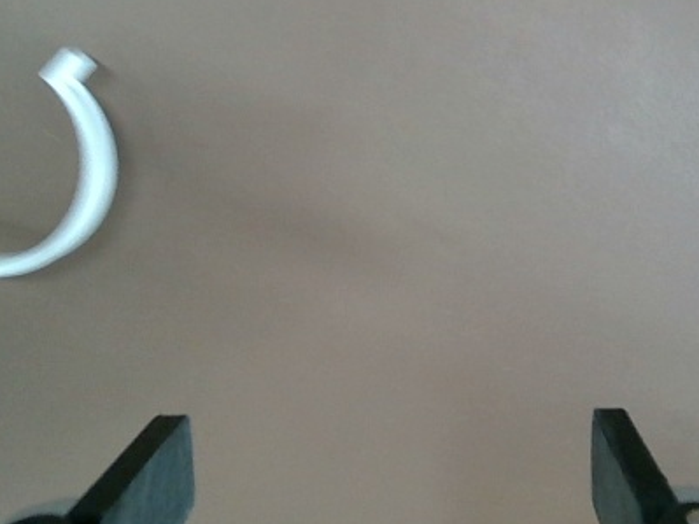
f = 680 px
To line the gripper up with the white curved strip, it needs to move 10 in left.
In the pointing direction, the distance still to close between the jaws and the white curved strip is 12 in.
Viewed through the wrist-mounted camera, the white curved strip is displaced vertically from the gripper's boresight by 4 in up.
